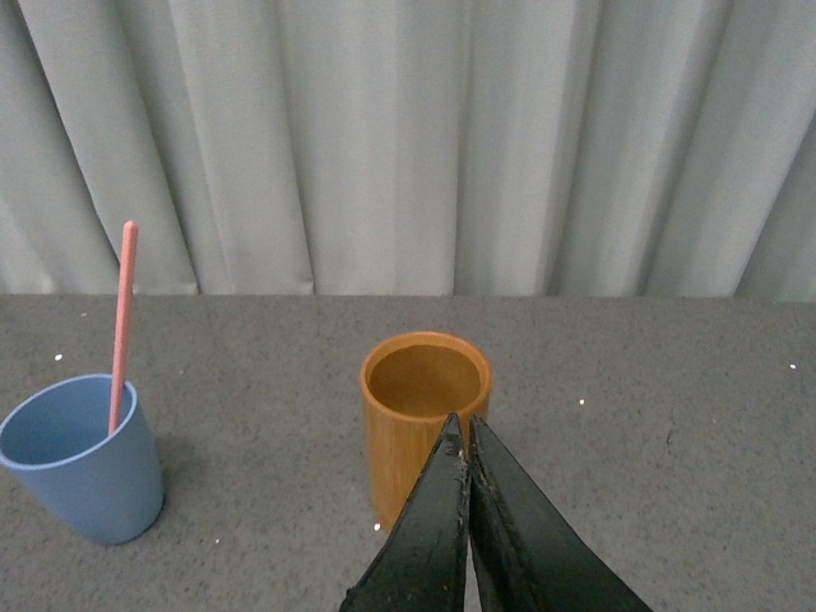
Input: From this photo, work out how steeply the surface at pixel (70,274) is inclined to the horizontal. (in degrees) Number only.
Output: 86
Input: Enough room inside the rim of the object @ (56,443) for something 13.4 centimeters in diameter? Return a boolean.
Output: false
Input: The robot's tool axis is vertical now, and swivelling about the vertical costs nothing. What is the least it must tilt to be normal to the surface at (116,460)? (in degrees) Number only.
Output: 86
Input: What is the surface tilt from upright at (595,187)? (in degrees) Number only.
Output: 0
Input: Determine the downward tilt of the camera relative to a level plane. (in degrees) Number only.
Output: 34
